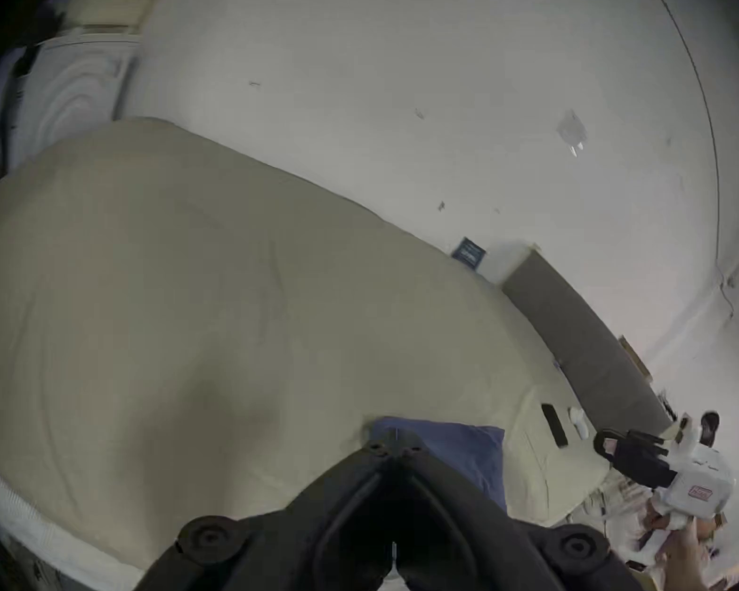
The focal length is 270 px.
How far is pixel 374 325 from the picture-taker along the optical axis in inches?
20.01

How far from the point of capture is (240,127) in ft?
2.876

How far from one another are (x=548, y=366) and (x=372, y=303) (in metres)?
0.797

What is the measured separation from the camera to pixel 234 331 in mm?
329

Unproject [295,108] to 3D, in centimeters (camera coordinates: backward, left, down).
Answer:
(-87.0, 30.5, -73.3)

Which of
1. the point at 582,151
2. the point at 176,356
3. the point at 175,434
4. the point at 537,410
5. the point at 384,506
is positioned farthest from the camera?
the point at 582,151

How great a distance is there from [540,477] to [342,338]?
1.741 ft

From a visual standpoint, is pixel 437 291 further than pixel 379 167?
No

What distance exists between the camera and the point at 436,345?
57.8cm

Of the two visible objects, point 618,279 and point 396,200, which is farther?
point 618,279

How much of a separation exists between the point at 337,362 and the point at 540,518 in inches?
19.88

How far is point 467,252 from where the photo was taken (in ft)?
4.512

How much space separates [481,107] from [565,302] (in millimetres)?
965

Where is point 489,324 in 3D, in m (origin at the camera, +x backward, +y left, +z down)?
(-0.873, -0.422, 0.097)

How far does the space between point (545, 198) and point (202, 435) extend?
1637mm

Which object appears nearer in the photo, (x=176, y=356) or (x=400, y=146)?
(x=176, y=356)

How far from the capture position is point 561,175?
1107 millimetres

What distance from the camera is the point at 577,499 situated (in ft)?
1.328

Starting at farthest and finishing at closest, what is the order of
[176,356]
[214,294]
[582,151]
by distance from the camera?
[582,151]
[214,294]
[176,356]

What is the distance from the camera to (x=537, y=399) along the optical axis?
665 millimetres

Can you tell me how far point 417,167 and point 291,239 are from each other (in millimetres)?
765

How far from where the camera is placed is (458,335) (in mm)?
678

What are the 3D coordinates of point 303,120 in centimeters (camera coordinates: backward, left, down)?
(-90.5, 27.5, -69.1)
